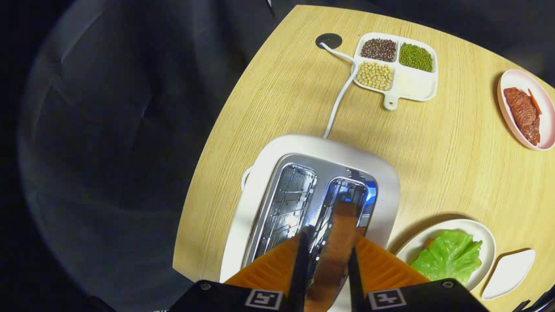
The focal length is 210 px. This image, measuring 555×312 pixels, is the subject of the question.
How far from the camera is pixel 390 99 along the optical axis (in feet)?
0.971

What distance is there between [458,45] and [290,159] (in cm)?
48.7

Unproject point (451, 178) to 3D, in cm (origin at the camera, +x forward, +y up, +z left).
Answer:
(25.4, -4.4, -26.8)

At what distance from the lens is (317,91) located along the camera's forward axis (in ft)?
1.190

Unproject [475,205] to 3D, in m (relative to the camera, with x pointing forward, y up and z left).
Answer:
(0.228, -0.100, -0.309)

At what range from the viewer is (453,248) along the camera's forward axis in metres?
0.203

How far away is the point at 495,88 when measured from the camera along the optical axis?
0.242m

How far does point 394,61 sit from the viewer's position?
12.23 inches

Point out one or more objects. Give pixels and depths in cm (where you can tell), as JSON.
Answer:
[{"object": "pale wooden table", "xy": [467, 167], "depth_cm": 24.6}, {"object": "round cable port", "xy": [329, 40]}]

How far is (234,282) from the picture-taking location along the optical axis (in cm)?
8.7

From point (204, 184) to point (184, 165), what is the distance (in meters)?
0.403

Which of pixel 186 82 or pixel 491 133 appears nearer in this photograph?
pixel 491 133

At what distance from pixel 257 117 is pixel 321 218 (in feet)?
0.901

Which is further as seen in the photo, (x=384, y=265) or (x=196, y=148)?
(x=196, y=148)

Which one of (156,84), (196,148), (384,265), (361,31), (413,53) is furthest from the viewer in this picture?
(196,148)

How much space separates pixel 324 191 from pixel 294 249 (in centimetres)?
6.2

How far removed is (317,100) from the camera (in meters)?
0.358

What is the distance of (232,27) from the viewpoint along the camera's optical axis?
643mm
